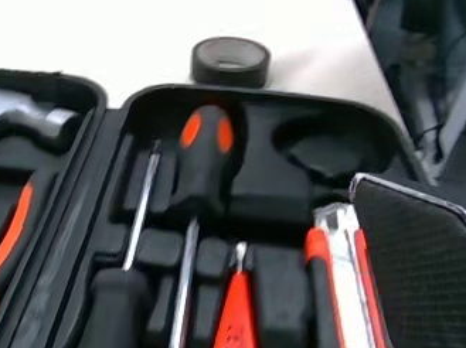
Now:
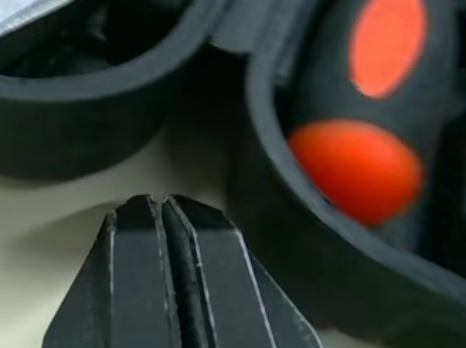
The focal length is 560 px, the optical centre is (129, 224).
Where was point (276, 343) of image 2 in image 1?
out of view
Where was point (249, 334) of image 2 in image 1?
out of view
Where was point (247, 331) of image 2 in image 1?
out of view
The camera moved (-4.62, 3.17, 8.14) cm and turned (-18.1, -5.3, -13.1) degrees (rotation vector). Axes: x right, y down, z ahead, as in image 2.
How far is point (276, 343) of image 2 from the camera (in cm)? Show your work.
Same point in image 1: out of view, so can't triangulate
Depth by eye ≈ 6.1 cm
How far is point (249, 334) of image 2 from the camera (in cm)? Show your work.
Same point in image 1: out of view, so can't triangulate
Depth by eye ≈ 6.1 cm
